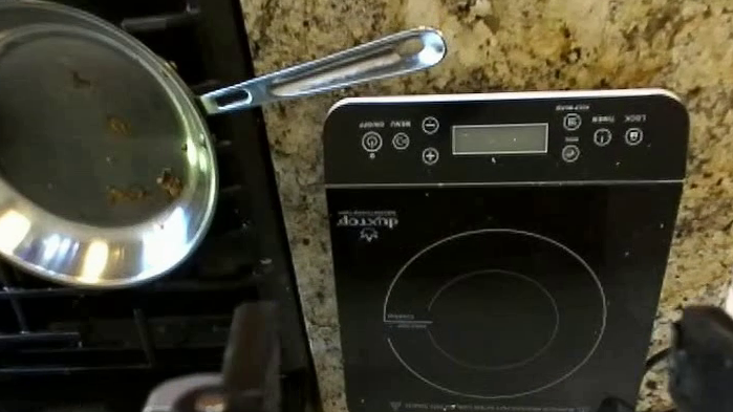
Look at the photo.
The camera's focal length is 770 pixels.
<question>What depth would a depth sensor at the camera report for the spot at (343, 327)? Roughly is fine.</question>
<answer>Approx. 744 mm.</answer>
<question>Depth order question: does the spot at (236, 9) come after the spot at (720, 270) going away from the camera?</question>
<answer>No.</answer>
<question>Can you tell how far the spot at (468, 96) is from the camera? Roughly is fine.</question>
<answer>Approx. 634 mm.</answer>
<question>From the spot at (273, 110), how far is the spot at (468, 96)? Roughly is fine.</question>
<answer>Approx. 174 mm.</answer>
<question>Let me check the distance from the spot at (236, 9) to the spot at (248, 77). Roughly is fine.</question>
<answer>Approx. 57 mm.</answer>
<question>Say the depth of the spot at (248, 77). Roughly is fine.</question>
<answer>Approx. 677 mm.</answer>
